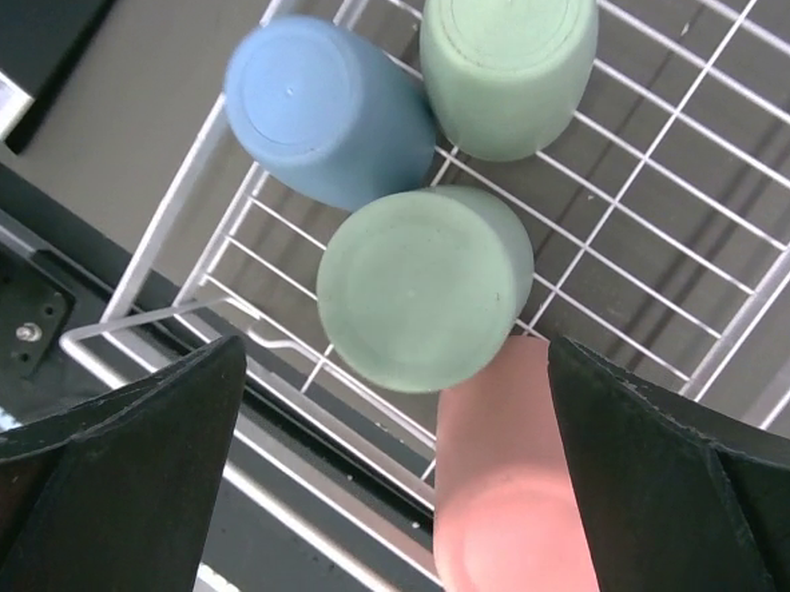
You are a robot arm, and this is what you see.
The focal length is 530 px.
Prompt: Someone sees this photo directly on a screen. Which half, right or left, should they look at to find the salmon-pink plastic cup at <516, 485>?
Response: right

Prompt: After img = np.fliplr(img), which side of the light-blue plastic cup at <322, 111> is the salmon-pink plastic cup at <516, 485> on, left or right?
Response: left

